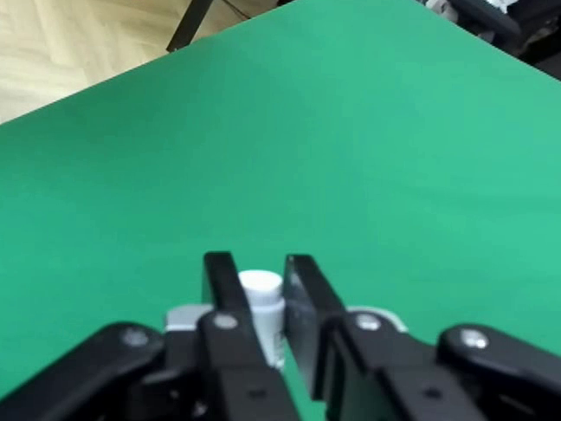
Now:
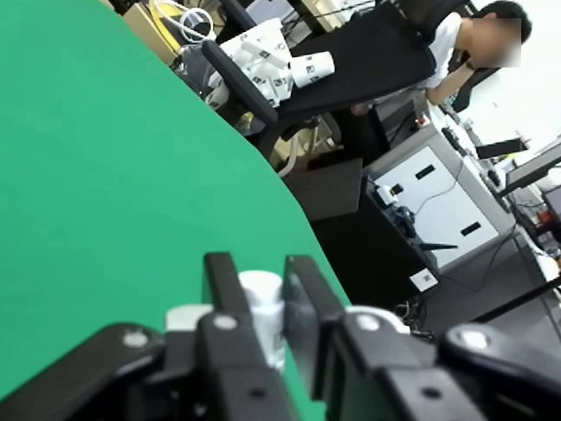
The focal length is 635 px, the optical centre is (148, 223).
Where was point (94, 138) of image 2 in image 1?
[451, 130]
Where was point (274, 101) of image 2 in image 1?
[502, 9]
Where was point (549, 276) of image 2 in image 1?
out of view
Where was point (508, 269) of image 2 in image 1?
out of view
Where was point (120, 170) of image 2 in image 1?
[487, 157]
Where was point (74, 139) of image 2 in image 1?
[441, 139]
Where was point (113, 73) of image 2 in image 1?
[424, 51]
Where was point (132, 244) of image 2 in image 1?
[538, 235]
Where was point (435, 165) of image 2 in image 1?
out of view
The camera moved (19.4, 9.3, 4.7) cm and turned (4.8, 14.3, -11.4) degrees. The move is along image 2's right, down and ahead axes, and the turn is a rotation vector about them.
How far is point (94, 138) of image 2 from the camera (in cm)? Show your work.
In image 1: (451, 130)
Lens distortion: small
Corrected for the turn = (451, 130) rotated by (-4.8, -14.3, 11.4) degrees = (280, 230)
Disparity in x = 280 − 94 = 186 px
Pixels from centre = 280 − 148 = 132 px
Depth = (focal length × move right − pixels from centre × move ahead) / disparity = (635 × 19.4 − 132 × 4.7) / 186 = (12319 − 620.4) / 186 = 11698.6 / 186 = 62.9 cm
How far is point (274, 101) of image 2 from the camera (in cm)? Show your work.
In image 1: (502, 9)
Lens distortion: small
Corrected for the turn = (502, 9) rotated by (-4.8, -14.3, 11.4) degrees = (338, 135)
Disparity in x = 338 − 274 = 64 px
Pixels from centre = 338 − 148 = 190 px
Depth = (focal length × move right − pixels from centre × move ahead) / disparity = (635 × 19.4 − 190 × 4.7) / 64 = (12319 − 893) / 64 = 11426 / 64 = 178.5 cm
